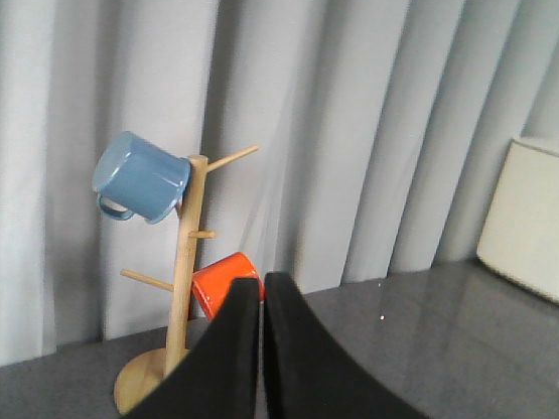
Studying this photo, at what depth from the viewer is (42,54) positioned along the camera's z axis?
1.589 feet

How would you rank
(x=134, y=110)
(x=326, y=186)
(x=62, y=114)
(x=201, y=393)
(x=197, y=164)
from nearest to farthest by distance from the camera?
1. (x=201, y=393)
2. (x=197, y=164)
3. (x=62, y=114)
4. (x=134, y=110)
5. (x=326, y=186)

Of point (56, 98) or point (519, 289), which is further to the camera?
point (519, 289)

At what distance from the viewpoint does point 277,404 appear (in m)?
0.076

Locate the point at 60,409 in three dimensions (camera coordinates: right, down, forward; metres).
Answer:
(-0.237, 0.216, 0.550)

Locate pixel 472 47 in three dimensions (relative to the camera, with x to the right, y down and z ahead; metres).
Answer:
(0.319, -0.267, 0.811)

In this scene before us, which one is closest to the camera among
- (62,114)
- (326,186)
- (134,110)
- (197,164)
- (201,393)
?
(201,393)

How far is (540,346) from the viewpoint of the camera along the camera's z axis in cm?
77.4

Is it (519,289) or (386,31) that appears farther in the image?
(519,289)

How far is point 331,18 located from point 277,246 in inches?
12.85

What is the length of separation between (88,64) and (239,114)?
0.629 feet

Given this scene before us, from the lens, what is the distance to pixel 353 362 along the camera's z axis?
0.077 m

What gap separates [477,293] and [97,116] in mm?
701

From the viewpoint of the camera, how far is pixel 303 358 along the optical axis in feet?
0.256

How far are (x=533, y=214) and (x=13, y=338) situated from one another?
0.858m

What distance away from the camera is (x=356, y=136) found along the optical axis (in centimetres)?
73.2

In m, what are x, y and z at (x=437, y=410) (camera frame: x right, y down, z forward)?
(0.191, 0.242, 0.621)

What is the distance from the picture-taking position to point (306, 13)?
600mm

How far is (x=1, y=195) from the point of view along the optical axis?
516 millimetres

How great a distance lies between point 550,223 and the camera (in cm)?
90.0

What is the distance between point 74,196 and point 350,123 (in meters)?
0.391

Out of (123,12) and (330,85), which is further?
(330,85)

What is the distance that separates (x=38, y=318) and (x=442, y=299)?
24.51 inches
